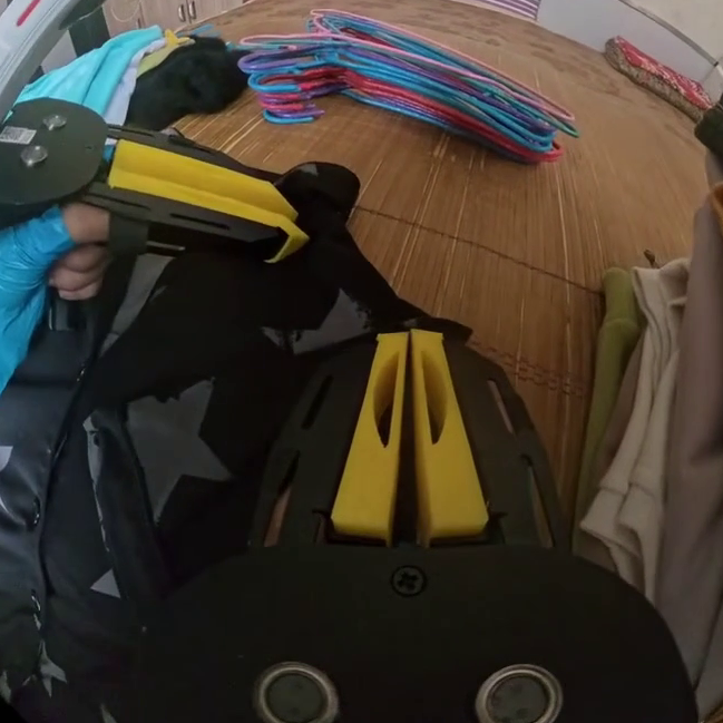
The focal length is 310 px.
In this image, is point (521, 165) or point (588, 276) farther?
point (521, 165)

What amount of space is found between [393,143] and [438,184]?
0.076m

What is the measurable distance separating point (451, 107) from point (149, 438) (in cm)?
37.8

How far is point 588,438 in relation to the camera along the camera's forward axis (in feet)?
0.528

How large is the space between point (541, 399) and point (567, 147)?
37.6cm

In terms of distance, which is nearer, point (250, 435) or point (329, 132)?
point (250, 435)

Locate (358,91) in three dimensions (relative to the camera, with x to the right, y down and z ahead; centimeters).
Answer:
(-1.7, -32.4, 29.1)

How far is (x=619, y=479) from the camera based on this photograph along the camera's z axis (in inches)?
4.75

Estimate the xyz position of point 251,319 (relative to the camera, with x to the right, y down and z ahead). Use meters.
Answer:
(-0.066, -0.024, 0.179)

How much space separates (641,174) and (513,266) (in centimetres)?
39.0

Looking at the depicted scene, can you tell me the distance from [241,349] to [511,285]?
7.70 inches

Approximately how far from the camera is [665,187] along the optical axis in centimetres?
29.7

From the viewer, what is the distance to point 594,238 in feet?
0.786

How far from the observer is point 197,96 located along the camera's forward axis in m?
0.264

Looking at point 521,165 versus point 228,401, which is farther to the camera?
point 521,165

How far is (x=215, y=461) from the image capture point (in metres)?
0.152

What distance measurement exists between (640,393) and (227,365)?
0.781 feet

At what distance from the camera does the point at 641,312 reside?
0.157 metres

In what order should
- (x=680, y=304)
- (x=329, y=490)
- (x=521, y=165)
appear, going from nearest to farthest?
1. (x=329, y=490)
2. (x=680, y=304)
3. (x=521, y=165)

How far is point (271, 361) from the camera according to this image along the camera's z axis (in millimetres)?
171

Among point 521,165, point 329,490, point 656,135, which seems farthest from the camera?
point 656,135

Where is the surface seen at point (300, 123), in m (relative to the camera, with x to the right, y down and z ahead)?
(-0.077, -0.258, 0.280)

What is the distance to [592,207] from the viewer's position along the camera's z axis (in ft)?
0.842
